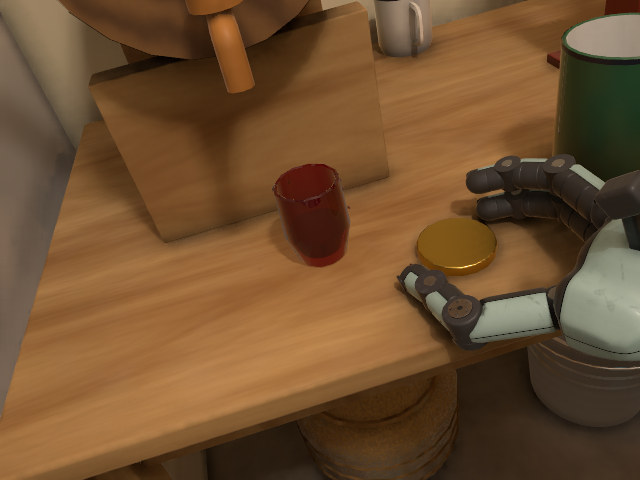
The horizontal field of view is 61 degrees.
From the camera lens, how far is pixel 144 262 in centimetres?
52.9

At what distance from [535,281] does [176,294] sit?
0.301 meters

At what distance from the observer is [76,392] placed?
1.369ft

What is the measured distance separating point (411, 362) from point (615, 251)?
153mm

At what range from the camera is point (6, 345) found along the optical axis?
20.72 inches

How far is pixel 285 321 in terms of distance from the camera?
43.2 cm

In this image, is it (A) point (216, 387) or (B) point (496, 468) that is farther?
(B) point (496, 468)

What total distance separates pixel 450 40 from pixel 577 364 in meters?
0.558

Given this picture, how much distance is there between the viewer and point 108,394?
409mm

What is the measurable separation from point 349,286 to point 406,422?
1.561 ft

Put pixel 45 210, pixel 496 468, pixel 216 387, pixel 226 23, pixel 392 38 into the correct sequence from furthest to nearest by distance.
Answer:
1. pixel 496 468
2. pixel 392 38
3. pixel 45 210
4. pixel 216 387
5. pixel 226 23

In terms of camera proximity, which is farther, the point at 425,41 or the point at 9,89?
the point at 425,41

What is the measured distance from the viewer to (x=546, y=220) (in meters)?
0.464

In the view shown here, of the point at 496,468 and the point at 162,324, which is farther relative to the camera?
the point at 496,468

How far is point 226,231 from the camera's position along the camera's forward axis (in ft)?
1.780

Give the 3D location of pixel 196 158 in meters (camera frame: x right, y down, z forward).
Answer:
(-0.114, -0.075, 0.499)

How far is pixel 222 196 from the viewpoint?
0.529m

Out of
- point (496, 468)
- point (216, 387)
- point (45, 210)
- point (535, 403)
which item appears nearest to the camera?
point (216, 387)

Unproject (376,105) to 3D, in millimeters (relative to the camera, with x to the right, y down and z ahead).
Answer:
(53, -126, 508)

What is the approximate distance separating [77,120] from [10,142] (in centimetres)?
21.0

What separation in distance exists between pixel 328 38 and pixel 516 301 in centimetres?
26.8

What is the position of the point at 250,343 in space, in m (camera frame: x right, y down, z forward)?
(-0.054, 0.080, 0.421)

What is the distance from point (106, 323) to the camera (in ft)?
1.547
